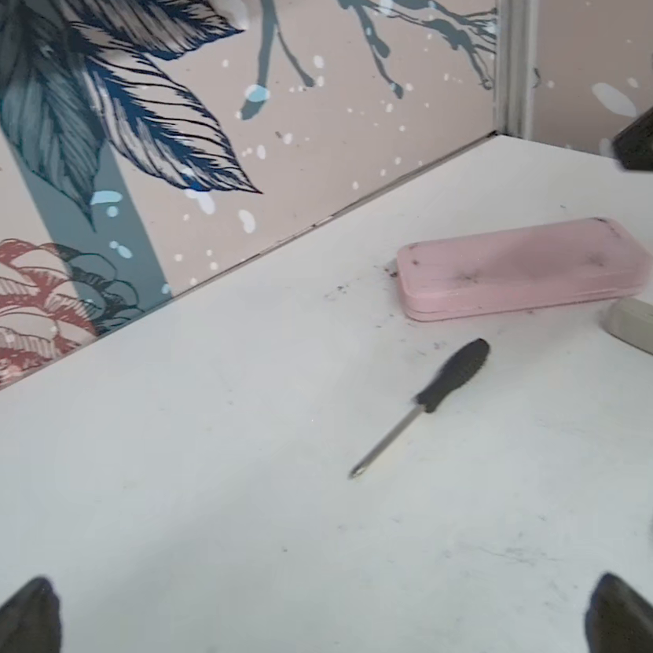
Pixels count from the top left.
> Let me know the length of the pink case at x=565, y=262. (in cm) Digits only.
20.5
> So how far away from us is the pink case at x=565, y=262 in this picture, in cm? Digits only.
44.0
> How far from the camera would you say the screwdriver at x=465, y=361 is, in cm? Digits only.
39.1
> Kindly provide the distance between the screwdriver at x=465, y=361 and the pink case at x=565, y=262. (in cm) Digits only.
12.9
